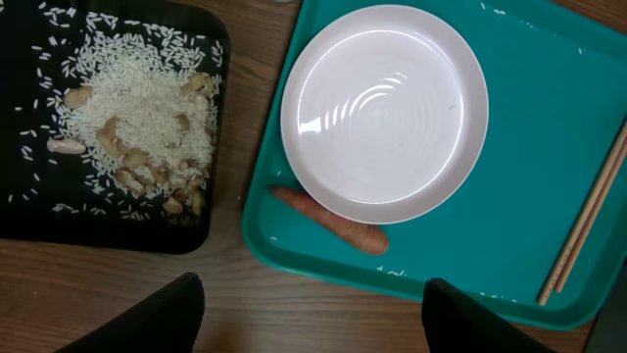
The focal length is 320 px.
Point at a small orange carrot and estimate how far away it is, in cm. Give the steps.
Location: (333, 221)
Edge pixels: (272, 193), (387, 246)
Size in the image = √((387 − 272)² + (246 − 193)²) = 127 px
Actual size ≈ 11.8 cm
Depth = focal length × actual size / size in the image = 320 × 11.8 / 127 = 29.7 cm
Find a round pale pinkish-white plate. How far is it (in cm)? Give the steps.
Location: (385, 112)
Edge pixels: (280, 114), (487, 114)
Size in the image = 487 − 280 = 207 px
Actual size ≈ 18.7 cm
Depth = focal length × actual size / size in the image = 320 × 18.7 / 207 = 28.9 cm
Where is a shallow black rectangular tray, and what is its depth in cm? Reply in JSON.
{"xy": [28, 212], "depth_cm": 26.8}
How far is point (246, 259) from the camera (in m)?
0.306
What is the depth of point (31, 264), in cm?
27.9
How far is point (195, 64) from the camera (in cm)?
26.2
